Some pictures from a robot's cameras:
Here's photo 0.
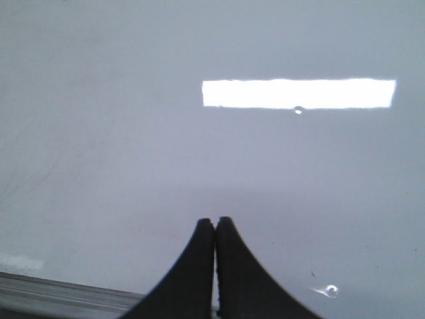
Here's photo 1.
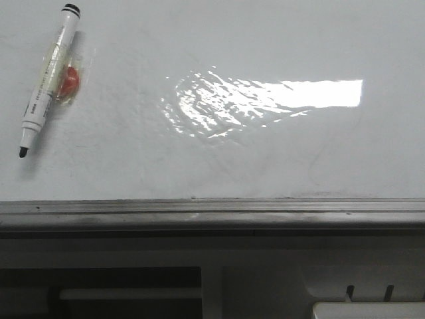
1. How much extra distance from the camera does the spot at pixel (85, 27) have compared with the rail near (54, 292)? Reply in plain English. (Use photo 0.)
The spot at pixel (85, 27) is more remote from the camera than the rail near (54, 292) by 63 millimeters.
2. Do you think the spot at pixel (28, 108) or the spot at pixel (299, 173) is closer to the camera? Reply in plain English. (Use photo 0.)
Of the spot at pixel (28, 108) and the spot at pixel (299, 173), the lower depth value goes to the spot at pixel (299, 173).
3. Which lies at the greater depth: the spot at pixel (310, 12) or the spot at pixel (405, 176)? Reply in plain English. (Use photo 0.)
Of the pair the spot at pixel (310, 12) and the spot at pixel (405, 176), the one farther out is the spot at pixel (310, 12).
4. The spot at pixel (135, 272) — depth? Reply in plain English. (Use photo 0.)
The spot at pixel (135, 272) is at a depth of 197 millimeters.
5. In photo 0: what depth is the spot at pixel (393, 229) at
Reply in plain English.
The spot at pixel (393, 229) has a depth from the camera of 186 millimeters.
